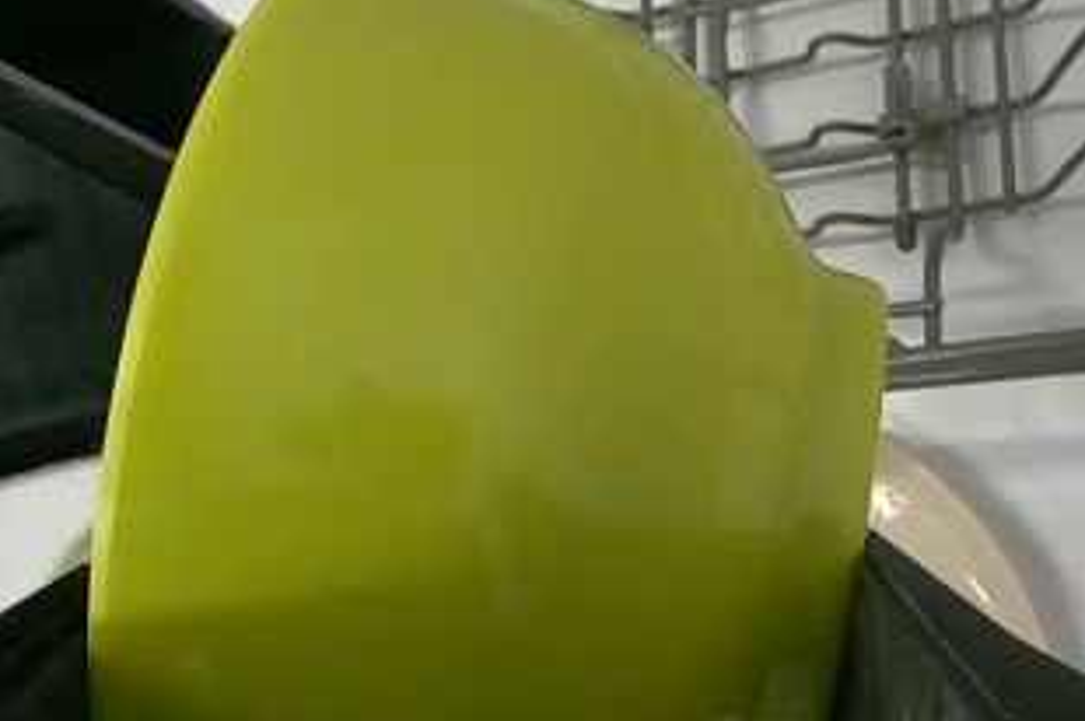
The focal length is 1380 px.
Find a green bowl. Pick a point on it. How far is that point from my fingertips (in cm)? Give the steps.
Where the fingertips would meet: pixel (506, 553), depth ≈ 14.9 cm
Green bowl: pixel (460, 428), depth ≈ 10.6 cm
Ahead = object depth - fingertip depth = 10.6 - 14.9 = -4.3 cm
Right of the fingertips ≈ -0.2 cm
Down from the fingertips ≈ -1.5 cm
Straight-line distance = sqrt(ahead^2 + right^2 + down^2) = sqrt((-4.3)^2 + (-0.2)^2 + (-1.5)^2) = 4.6 cm
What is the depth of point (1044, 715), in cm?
9.0
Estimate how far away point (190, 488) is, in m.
0.103
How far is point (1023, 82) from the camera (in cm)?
40.1
